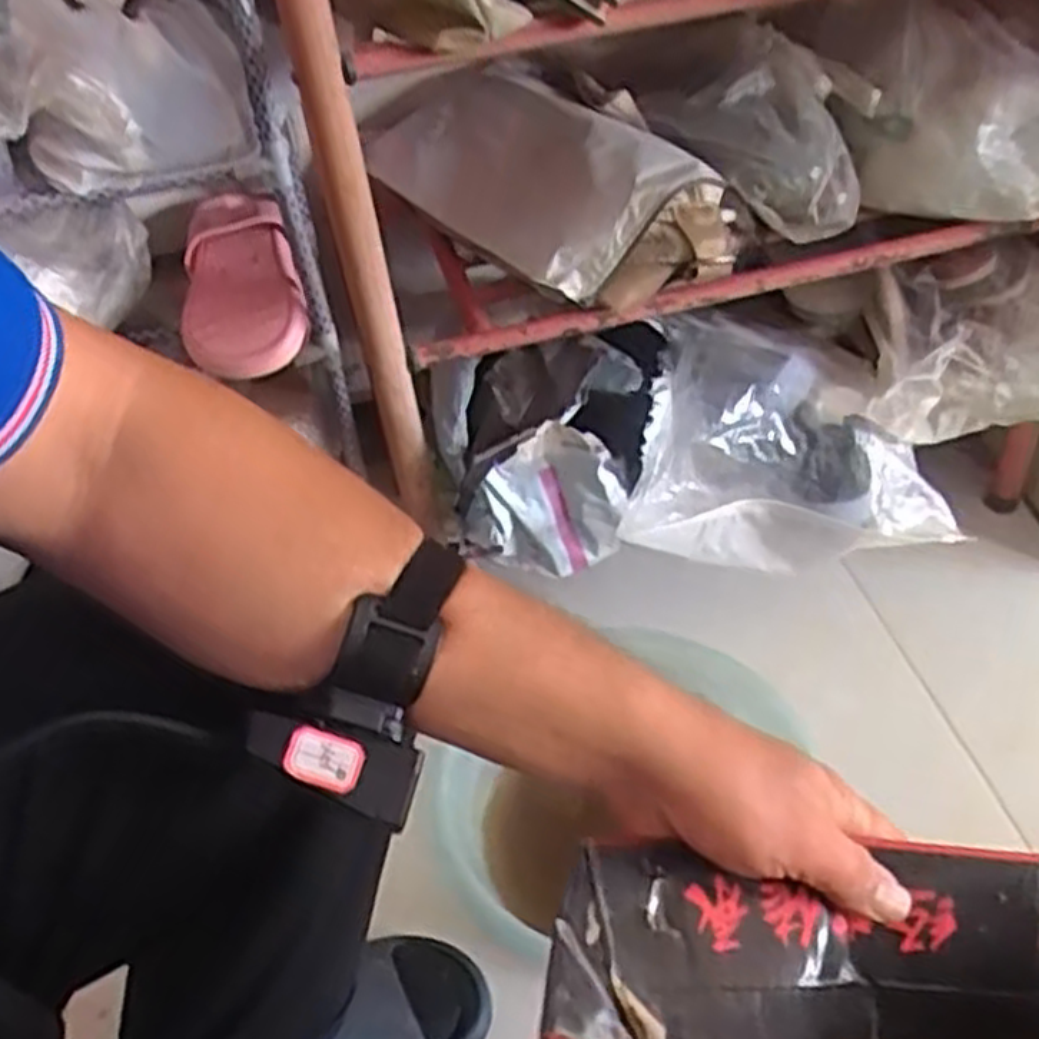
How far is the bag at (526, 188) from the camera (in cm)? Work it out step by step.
Edges: (407, 114), (728, 263)
Physical span ≈ 30.1 cm
Span in the image = sqrt((728 - 407)^2 + (263 - 114)^2) = 354 px
Focal length ≈ 1030 px
Depth = focal length * physical span / span in the image = 1030 * 30.1 / 354 = 87.6 cm
